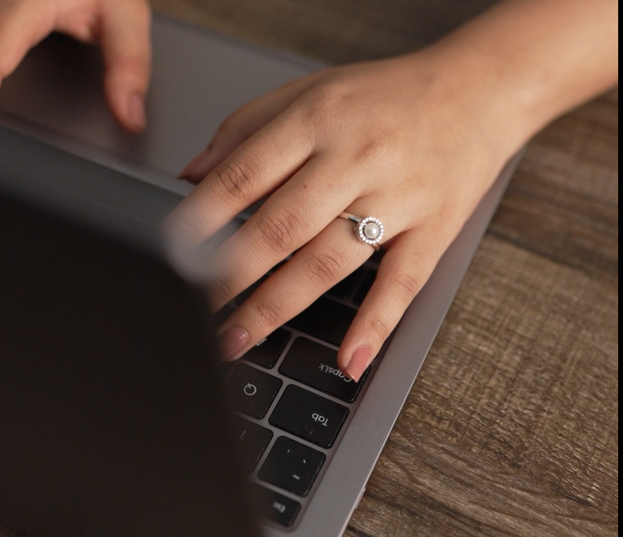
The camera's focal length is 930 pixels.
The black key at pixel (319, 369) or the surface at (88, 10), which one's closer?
The black key at pixel (319, 369).
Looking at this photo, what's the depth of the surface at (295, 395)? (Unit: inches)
About 12.0 in.
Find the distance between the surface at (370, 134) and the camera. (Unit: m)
About 0.343 m.
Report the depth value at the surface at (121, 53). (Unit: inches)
About 15.4 in.
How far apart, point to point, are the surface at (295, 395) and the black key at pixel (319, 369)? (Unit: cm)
About 1.3 cm.
